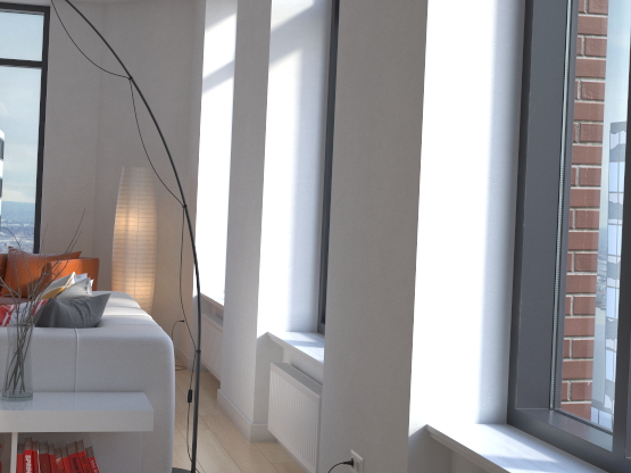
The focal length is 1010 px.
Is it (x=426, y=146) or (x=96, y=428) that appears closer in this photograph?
(x=426, y=146)

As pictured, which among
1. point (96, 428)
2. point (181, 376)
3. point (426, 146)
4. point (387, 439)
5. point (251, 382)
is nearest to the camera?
point (426, 146)

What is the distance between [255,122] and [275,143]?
0.33 m

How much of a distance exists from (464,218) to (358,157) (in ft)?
2.30

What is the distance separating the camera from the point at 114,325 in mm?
4433

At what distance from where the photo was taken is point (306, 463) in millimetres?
4590

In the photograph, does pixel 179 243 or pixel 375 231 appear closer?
pixel 375 231

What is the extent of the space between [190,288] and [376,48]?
443cm

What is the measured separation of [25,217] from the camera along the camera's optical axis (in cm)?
909

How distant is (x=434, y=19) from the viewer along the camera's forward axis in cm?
325

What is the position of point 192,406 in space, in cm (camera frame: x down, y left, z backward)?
(107, 78, -636)

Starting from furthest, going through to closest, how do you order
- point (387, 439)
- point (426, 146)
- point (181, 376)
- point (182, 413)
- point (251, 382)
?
point (181, 376) > point (182, 413) > point (251, 382) > point (387, 439) > point (426, 146)

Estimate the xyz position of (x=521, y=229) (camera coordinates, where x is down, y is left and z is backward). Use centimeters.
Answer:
(-2, -67, -331)

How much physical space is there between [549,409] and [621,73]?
3.63 ft

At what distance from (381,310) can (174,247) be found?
4996 mm

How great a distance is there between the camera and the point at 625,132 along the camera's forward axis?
298 cm

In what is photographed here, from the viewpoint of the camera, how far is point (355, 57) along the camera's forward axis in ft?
13.0

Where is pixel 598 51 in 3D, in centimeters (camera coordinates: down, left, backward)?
(-57, -87, -313)

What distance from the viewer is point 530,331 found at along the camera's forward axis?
3320 mm

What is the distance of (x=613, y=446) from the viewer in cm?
277

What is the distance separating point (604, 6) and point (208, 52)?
4.91 m

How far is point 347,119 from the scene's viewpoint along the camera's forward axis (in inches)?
159

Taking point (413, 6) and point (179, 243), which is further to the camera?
point (179, 243)
